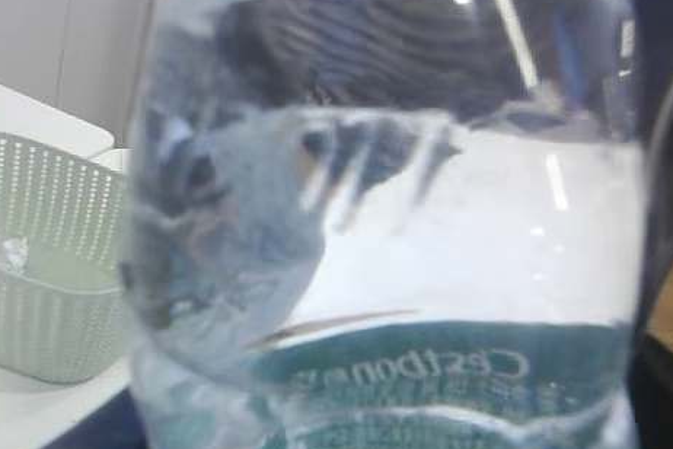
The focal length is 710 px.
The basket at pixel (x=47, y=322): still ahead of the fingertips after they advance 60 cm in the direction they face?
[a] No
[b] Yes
[a]
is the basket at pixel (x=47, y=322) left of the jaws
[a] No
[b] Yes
[b]
